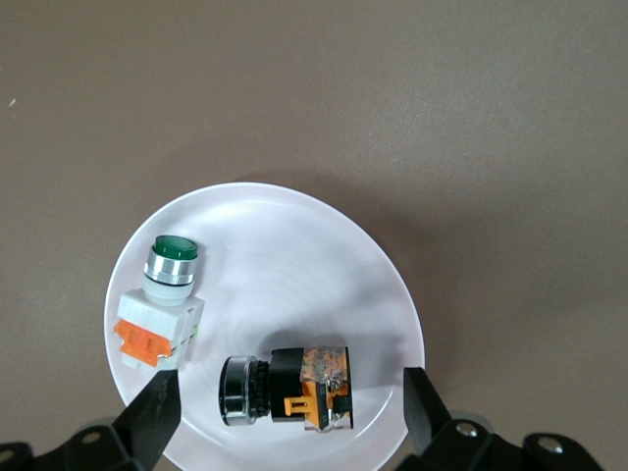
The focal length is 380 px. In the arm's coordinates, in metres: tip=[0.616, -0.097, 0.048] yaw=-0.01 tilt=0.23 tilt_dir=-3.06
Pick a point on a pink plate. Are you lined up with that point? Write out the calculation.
Pink plate: pixel (294, 255)
Going straight down, the gripper lands at: (318, 328)
Error right in the picture ≈ -0.012 m
Error up in the picture ≈ 0.043 m
Picture right, in the arm's axes = (cos(yaw), sin(yaw)) = (cos(-0.01), sin(-0.01)) = (1.000, -0.010)
Picture up, in the arm's axes = (-sin(yaw), cos(yaw)) = (0.010, 1.000)
Move = error right · picture right + error up · picture up = -0.012 · (1.000, -0.010) + 0.043 · (0.010, 1.000) = (-0.012, 0.043) m
New position = tip + move = (0.616, -0.097) + (-0.012, 0.043) = (0.604, -0.054) m
Distance to move = √((-0.012)² + 0.043²) = 0.045 m
Lined up (within 0.02 m)? 0.045 ≥ 0.02, so no
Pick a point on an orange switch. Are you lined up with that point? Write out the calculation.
Orange switch: pixel (285, 389)
Going straight down, the gripper lands at: (318, 328)
Error right in the picture ≈ -0.010 m
Error up in the picture ≈ -0.020 m
Picture right, in the arm's axes = (cos(yaw), sin(yaw)) = (cos(-0.01), sin(-0.01)) = (1.000, -0.010)
Picture up, in the arm's axes = (-sin(yaw), cos(yaw)) = (0.010, 1.000)
Move = error right · picture right + error up · picture up = -0.010 · (1.000, -0.010) + (-0.020) · (0.010, 1.000) = (-0.010, -0.020) m
New position = tip + move = (0.616, -0.097) + (-0.010, -0.020) = (0.606, -0.117) m
Distance to move = √((-0.010)² + (-0.020)²) = 0.022 m
Lined up (within 0.02 m)? 0.022 ≥ 0.02, so no
